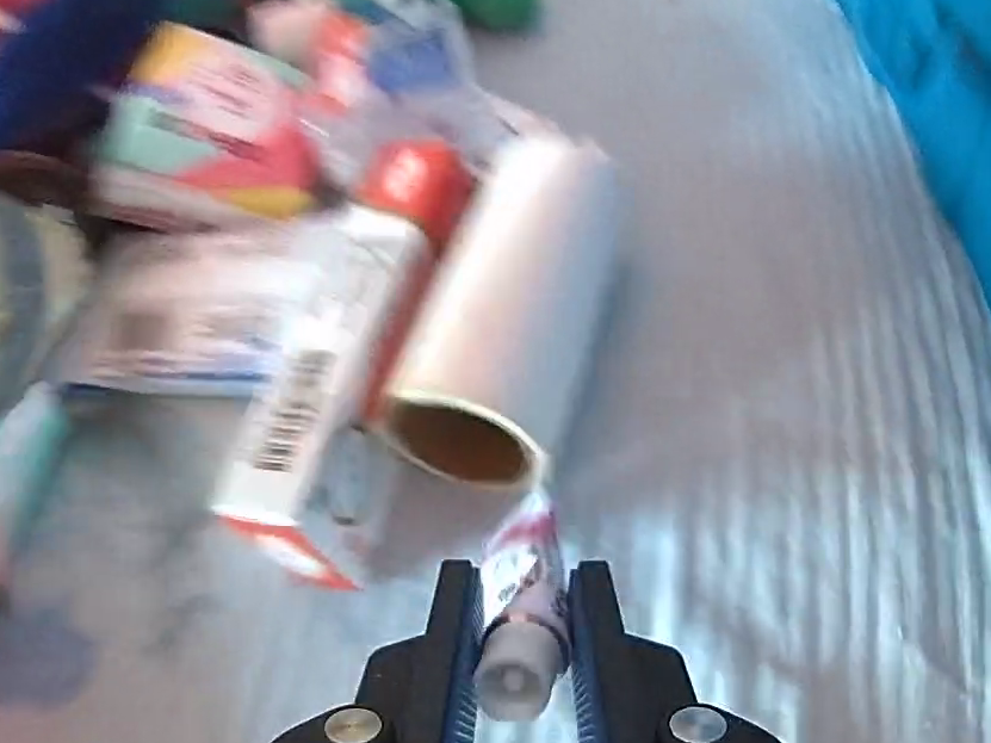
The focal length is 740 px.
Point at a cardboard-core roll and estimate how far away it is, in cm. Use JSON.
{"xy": [489, 376], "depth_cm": 18.1}
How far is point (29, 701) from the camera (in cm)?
17.3
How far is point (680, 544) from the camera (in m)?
0.20
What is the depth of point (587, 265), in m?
0.21
